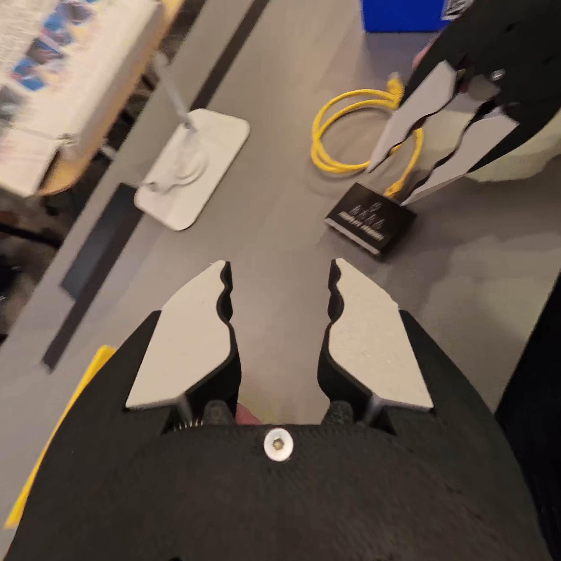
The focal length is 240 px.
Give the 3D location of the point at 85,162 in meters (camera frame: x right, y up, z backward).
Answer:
(-0.229, 0.139, -0.278)

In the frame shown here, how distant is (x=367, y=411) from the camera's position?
0.208 feet

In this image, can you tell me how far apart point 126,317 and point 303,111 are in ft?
1.488

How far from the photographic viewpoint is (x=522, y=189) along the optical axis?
25.7 cm

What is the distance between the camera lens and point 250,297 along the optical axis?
1.103 feet

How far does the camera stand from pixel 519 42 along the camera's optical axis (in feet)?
0.490

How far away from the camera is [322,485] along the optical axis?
0.043 meters

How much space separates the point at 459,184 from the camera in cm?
28.0

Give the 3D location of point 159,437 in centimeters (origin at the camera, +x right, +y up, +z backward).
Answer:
(-2.7, -3.5, -5.2)

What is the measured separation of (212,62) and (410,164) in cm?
47.6

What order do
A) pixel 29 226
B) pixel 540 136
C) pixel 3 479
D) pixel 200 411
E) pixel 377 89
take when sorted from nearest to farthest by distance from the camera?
pixel 200 411 < pixel 540 136 < pixel 377 89 < pixel 3 479 < pixel 29 226

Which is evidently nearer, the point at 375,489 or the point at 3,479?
the point at 375,489

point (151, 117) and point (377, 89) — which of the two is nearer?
point (377, 89)

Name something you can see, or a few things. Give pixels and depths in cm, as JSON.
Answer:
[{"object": "blue box", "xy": [401, 14], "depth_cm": 33.4}, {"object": "dark strip", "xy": [99, 267], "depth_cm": 45.9}]

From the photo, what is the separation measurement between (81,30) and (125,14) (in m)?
0.050

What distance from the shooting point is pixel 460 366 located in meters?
0.239

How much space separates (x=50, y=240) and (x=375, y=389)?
2.232 meters

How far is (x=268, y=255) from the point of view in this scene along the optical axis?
1.123 feet
